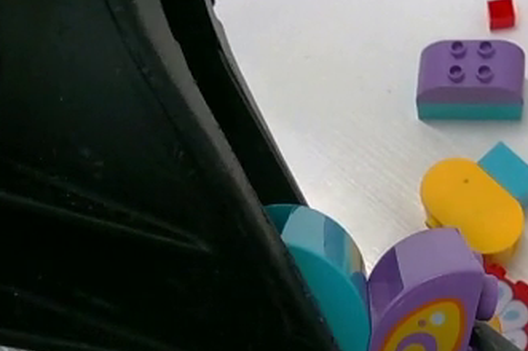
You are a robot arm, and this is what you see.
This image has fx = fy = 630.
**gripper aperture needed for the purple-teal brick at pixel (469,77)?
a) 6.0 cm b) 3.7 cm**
a

